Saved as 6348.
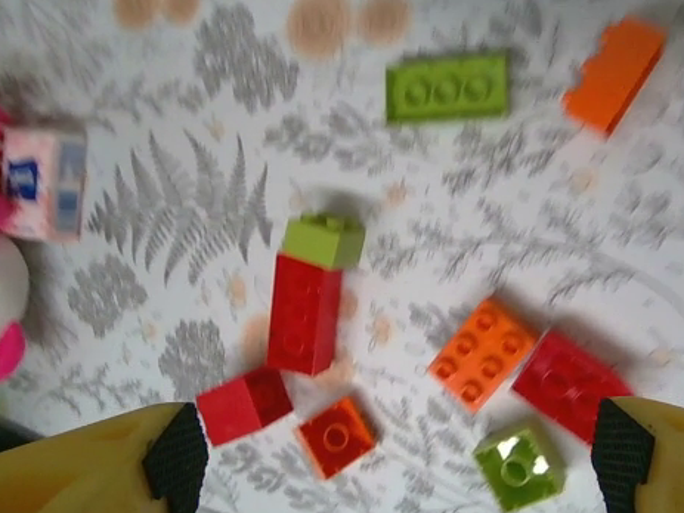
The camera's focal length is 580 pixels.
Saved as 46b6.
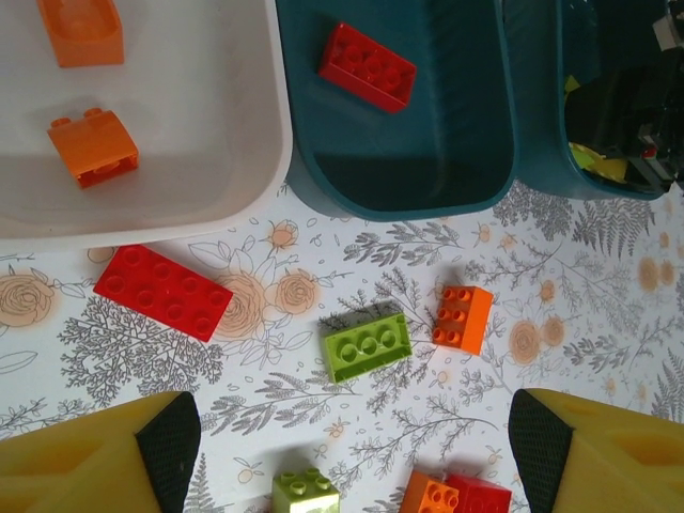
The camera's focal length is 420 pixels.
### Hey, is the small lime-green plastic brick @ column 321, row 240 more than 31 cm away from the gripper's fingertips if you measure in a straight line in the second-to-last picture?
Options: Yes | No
No

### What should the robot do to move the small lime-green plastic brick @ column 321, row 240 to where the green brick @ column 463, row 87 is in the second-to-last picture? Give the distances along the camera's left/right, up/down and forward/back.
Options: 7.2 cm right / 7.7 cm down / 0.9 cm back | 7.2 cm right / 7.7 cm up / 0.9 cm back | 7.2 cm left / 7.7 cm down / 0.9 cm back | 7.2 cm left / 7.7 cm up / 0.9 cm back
7.2 cm right / 7.7 cm up / 0.9 cm back

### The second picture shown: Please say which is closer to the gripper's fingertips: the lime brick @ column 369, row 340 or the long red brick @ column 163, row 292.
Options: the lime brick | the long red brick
the long red brick

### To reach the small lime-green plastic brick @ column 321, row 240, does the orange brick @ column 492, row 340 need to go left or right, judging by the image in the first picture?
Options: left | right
left

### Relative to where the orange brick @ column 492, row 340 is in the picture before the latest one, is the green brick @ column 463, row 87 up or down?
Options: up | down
up

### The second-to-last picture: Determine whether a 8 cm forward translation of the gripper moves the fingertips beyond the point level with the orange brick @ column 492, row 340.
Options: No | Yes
No

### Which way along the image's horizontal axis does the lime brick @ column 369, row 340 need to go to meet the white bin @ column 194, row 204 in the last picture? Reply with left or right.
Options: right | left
left

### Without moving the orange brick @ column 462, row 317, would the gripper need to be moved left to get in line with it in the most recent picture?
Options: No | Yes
No

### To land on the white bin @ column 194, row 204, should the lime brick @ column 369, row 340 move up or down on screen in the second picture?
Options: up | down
up

